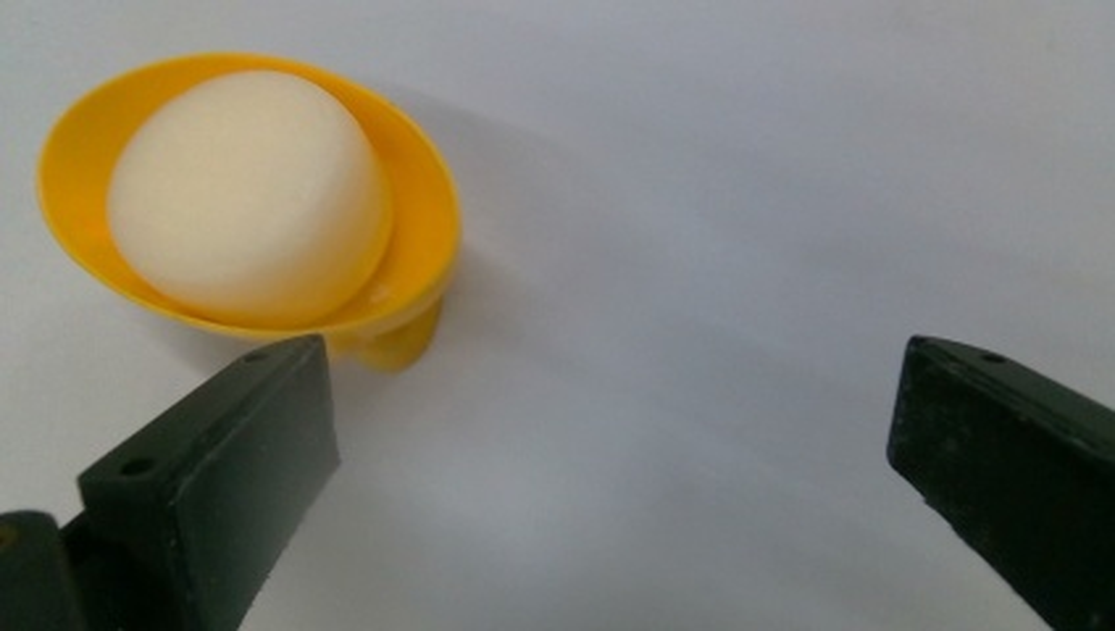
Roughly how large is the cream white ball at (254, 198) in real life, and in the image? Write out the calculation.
True size ≈ 6.7 cm
Edges: (109, 198), (385, 198)
Size in the image = 385 − 109 = 276 px
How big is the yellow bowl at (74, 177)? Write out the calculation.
True size ≈ 11.4 cm
Edges: (45, 150), (458, 242)
Size in the image = √((458 − 45)² + (242 − 150)²) = 423 px
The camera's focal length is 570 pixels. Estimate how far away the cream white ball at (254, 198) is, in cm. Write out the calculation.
Depth = focal length × true size ÷ size in the image = 570 × 6.7 ÷ 276 = 13.8 cm
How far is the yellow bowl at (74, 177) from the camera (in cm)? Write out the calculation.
Depth = focal length × true size ÷ size in the image = 570 × 11.4 ÷ 423 = 15.4 cm
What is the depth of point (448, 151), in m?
0.211
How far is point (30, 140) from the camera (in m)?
0.241
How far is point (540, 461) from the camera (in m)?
0.170
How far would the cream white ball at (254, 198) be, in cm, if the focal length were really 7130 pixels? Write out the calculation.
Depth = focal length × true size ÷ size in the image = 7130 × 6.7 ÷ 276 = 173.1 cm
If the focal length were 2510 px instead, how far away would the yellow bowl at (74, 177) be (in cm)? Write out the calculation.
Depth = focal length × true size ÷ size in the image = 2510 × 11.4 ÷ 423 = 67.6 cm
